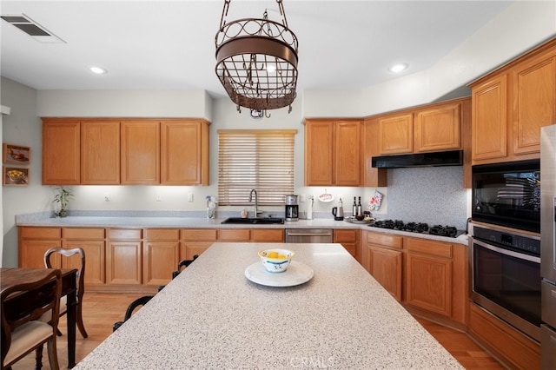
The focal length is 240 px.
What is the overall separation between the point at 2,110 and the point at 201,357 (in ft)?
12.7

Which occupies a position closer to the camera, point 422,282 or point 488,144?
point 488,144

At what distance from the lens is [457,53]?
7.38 ft

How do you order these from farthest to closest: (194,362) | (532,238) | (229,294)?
(532,238), (229,294), (194,362)

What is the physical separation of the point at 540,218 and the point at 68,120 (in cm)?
499

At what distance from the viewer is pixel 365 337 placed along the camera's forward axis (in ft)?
2.51

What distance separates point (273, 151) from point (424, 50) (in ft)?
6.97

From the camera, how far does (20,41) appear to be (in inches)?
86.8

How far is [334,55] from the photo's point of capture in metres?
2.40

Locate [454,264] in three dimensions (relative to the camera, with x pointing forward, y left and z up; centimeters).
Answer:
(229, -168, -76)

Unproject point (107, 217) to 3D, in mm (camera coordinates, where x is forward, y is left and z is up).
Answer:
(3521, 2505, -478)

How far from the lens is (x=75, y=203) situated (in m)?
3.57

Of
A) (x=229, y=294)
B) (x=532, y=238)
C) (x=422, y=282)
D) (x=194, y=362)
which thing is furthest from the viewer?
(x=422, y=282)

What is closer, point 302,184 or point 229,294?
point 229,294

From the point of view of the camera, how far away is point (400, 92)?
9.39ft

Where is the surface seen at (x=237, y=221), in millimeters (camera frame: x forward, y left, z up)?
(3441, 579, -529)

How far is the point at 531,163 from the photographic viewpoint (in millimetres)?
1593

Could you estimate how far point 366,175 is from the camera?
320cm

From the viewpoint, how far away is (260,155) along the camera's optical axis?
3.61 meters

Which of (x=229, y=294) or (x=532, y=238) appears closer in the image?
(x=229, y=294)

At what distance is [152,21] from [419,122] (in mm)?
2815

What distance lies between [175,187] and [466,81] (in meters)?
3.64

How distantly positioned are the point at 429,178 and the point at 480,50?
4.60ft
